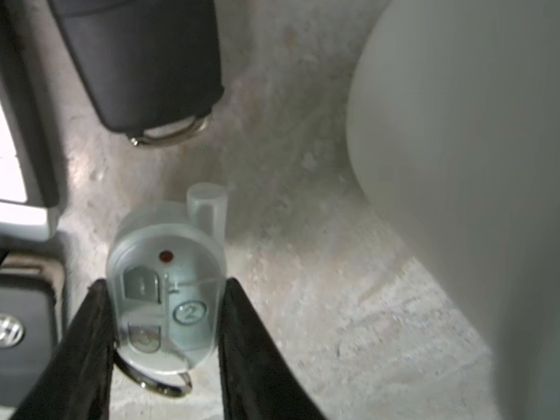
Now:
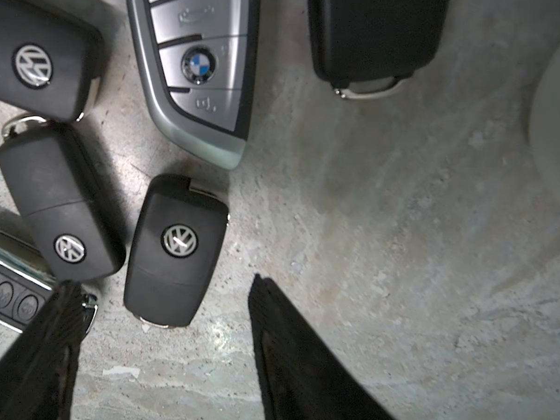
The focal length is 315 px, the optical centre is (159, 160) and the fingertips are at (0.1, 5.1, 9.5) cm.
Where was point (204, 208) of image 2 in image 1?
[20, 289]
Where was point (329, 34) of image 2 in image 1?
[93, 83]
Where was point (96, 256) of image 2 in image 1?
out of view
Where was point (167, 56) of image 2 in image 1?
out of view
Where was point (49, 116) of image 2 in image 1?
out of view
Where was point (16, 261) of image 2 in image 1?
out of view
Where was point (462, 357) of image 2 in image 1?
[347, 363]
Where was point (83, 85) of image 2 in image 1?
out of view
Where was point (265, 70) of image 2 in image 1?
[58, 120]
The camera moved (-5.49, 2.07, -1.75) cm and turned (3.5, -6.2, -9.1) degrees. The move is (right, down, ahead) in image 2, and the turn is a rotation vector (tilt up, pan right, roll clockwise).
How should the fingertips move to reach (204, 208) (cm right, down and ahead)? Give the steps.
Same point in image 1: (20, 289)
Lens distortion: small
Corrected for the turn = (20, 289) rotated by (-3.5, 6.2, 9.1) degrees = (37, 285)
Shift in x = 37 - 204 = -167 px
Pixels from centre = 37 - 159 = -122 px
Depth = (focal length × move right - pixels from centre × move ahead) / shift = (315 × (-5.49) - (-122) × (-1.75)) / (-167) = (-1729.35 - 213.5) / (-167) = -1942.85 / (-167) = 11.6 cm
Right of the camera = (x - centre x) × depth / focal length = (204 - 159) × 11.6 / 315 = 1.7 cm
Down from the camera = (y - centre y) × depth / focal length = (208 - 160) × 11.6 / 315 = 1.8 cm
Offset = (right, down, depth) - fingertips = (1.7, 1.8, 11.6) - (0.1, 5.1, 9.5) = (1.6, -3.3, 2.1) cm
Between the fingers? no
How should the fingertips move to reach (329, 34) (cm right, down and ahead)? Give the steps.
Same point in image 1: (93, 83)
Lens distortion: small
Corrected for the turn = (93, 83) rotated by (-3.5, 6.2, 9.1) degrees = (140, 98)
Shift in x = 140 - 329 = -189 px
Pixels from centre = 140 - 159 = -19 px
Depth = (focal length × move right - pixels from centre × move ahead) / shift = (315 × (-5.49) - (-19) × (-1.75)) / (-189) = (-1729.35 - 33.25) / (-189) = -1762.6 / (-189) = 9.3 cm
Right of the camera ≈ 5.0 cm
Down from the camera ≈ -3.5 cm
Offset = (right, down, depth) - fingertips = (5.0, -3.5, 9.3) - (0.1, 5.1, 9.5) = (4.9, -8.6, -0.2) cm
Between the fingers? no
